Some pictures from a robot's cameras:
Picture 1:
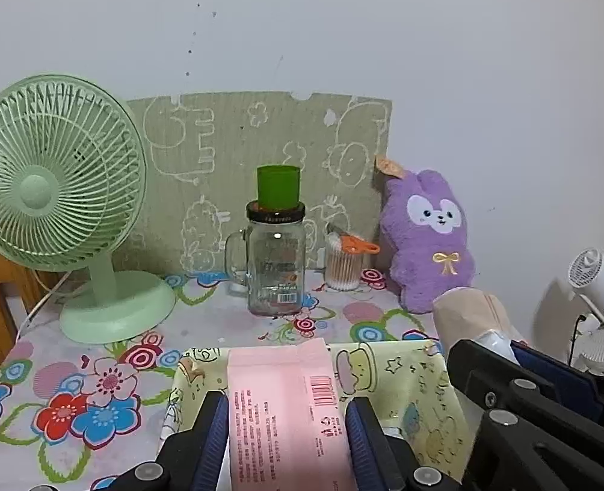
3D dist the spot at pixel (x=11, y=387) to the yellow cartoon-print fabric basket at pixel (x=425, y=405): 435 mm
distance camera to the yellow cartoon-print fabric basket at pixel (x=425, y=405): 252 mm
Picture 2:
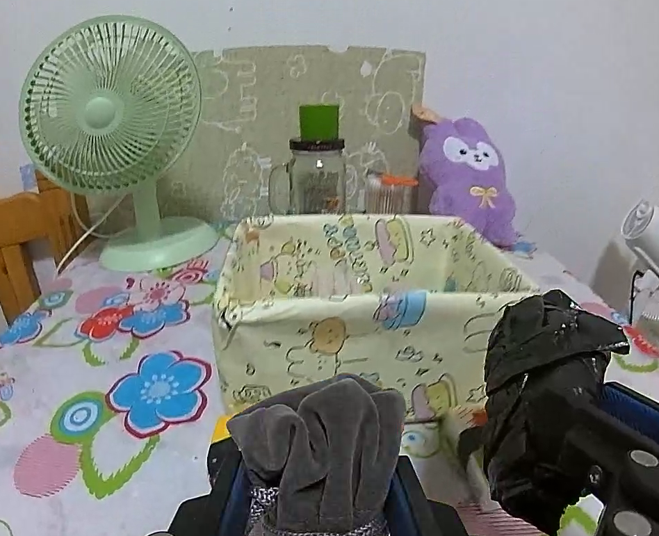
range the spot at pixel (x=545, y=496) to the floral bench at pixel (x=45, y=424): 322 mm
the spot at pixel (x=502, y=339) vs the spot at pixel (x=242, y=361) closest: the spot at pixel (x=502, y=339)
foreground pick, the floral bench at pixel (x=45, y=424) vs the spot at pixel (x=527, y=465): the spot at pixel (x=527, y=465)
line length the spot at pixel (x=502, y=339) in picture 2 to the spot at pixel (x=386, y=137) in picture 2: 571 mm
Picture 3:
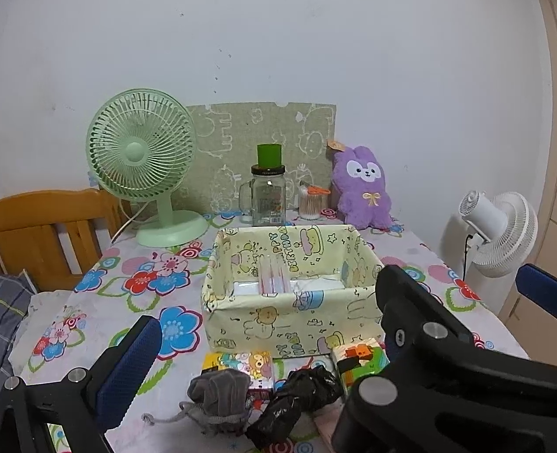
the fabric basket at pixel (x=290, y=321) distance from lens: 248 mm
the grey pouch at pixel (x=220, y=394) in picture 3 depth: 190 mm
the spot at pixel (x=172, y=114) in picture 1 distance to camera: 493 mm
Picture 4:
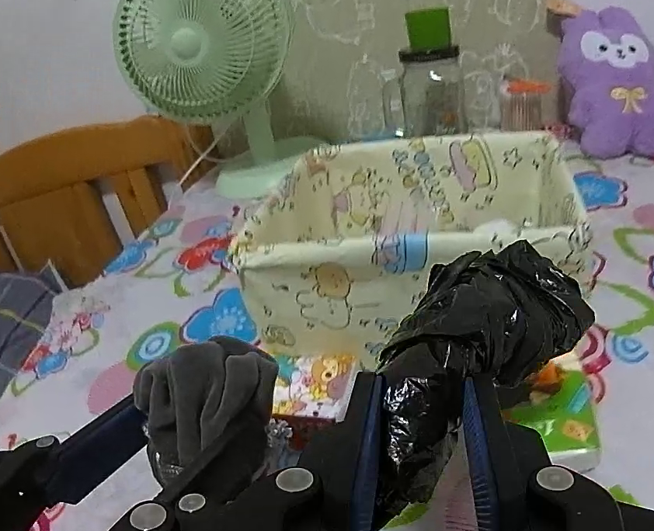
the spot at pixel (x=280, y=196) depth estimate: 321 mm
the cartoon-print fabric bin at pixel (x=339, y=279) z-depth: 249 mm
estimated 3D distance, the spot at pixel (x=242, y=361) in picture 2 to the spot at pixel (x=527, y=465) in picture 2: 159 mm
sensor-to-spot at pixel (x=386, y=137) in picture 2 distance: 669 mm
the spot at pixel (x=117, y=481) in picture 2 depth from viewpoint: 214 mm
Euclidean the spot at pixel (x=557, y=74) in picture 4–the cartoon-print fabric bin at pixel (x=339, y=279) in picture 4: 529 mm
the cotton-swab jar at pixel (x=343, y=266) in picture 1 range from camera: 528 mm
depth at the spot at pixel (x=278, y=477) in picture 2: 98 mm
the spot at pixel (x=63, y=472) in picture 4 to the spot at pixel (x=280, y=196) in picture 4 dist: 234 mm
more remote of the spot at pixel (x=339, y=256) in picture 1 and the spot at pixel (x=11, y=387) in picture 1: the spot at pixel (x=339, y=256) in picture 1
